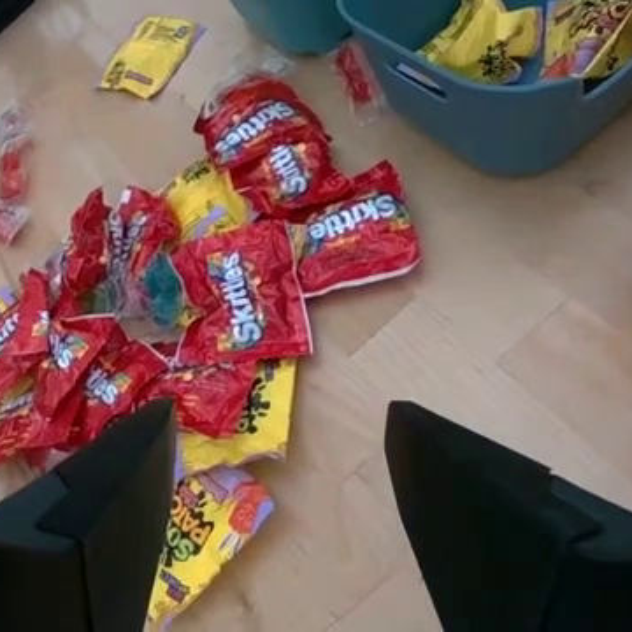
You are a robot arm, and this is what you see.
If the arm drove the camera straight at either of the yellow packet @ [148, 58] or the red packet @ [362, 237] at the same speed, which would leave more time to stop before impact?
Answer:
the yellow packet
If x runs from the photo's left edge rightward, is the red packet @ [362, 237]'s x minus the yellow packet @ [148, 58]'s x negative?
Answer:
no
Gripper's trailing side when heading for the yellow packet @ [148, 58], camera view: right or left?
Answer:
right
A time-of-flight sensor at the camera times light round trips. Which gives the shorter round trip: the yellow packet @ [148, 58] or the red packet @ [362, 237]?
Answer:
the red packet
